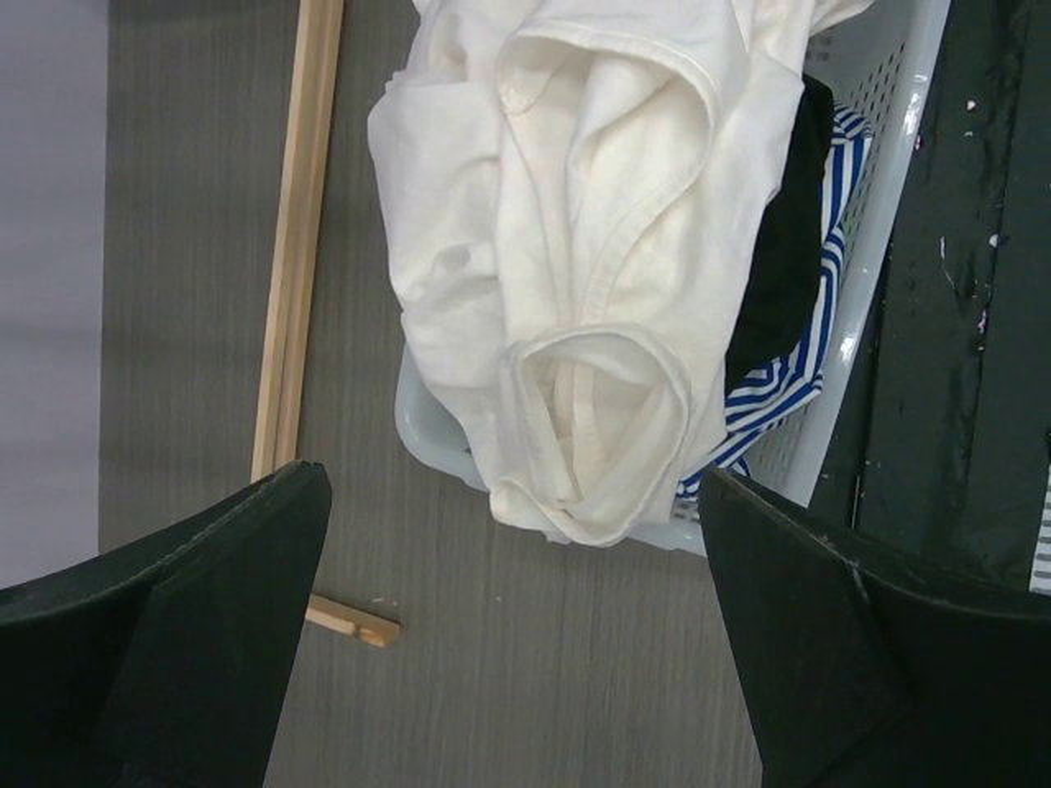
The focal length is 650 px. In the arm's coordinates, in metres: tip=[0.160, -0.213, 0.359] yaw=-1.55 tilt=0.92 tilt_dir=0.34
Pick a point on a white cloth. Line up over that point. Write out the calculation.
White cloth: at (578, 155)
Where the gripper would land: (647, 430)
Offset right in the picture ≈ -0.026 m
Offset up in the picture ≈ 0.125 m
Picture right, in the arm's axes = (cos(yaw), sin(yaw)) = (cos(-1.55), sin(-1.55)) = (0.021, -1.000)
Picture up, in the arm's axes = (-sin(yaw), cos(yaw)) = (1.000, 0.021)
Move = offset right * picture right + offset up * picture up = -0.026 * (0.021, -1.000) + 0.125 * (1.000, 0.021) = (0.124, 0.029) m
Target = tip + move = (0.160, -0.213) + (0.124, 0.029) = (0.284, -0.184) m
Length of the move = sqrt(0.124^2 + 0.029^2) = 0.127 m
Already lined up (within 0.02 m)? 0.127 >= 0.02, so no
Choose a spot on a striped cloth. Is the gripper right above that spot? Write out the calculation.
Striped cloth: at (775, 389)
Where the gripper would land: (647, 430)
Offset right in the picture ≈ 0.054 m
Offset up in the picture ≈ 0.018 m
Picture right, in the arm's axes = (cos(yaw), sin(yaw)) = (cos(-1.55), sin(-1.55)) = (0.021, -1.000)
Picture up, in the arm's axes = (-sin(yaw), cos(yaw)) = (1.000, 0.021)
Move = offset right * picture right + offset up * picture up = 0.054 * (0.021, -1.000) + 0.018 * (1.000, 0.021) = (0.019, -0.054) m
Target = tip + move = (0.160, -0.213) + (0.019, -0.054) = (0.179, -0.267) m
Length of the move = sqrt(0.019^2 + (-0.054)^2) = 0.057 m
Lined up (within 0.02 m)? 0.057 >= 0.02, so no
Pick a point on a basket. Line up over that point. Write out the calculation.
Basket: at (877, 58)
Where the gripper would land: (647, 430)
Offset right in the picture ≈ 0.109 m
Offset up in the picture ≈ 0.208 m
Picture right, in the arm's axes = (cos(yaw), sin(yaw)) = (cos(-1.55), sin(-1.55)) = (0.021, -1.000)
Picture up, in the arm's axes = (-sin(yaw), cos(yaw)) = (1.000, 0.021)
Move = offset right * picture right + offset up * picture up = 0.109 * (0.021, -1.000) + 0.208 * (1.000, 0.021) = (0.210, -0.105) m
Target = tip + move = (0.160, -0.213) + (0.210, -0.105) = (0.370, -0.318) m
Length of the move = sqrt(0.210^2 + (-0.105)^2) = 0.235 m
Already lined up (within 0.02 m)? 0.235 >= 0.02, so no
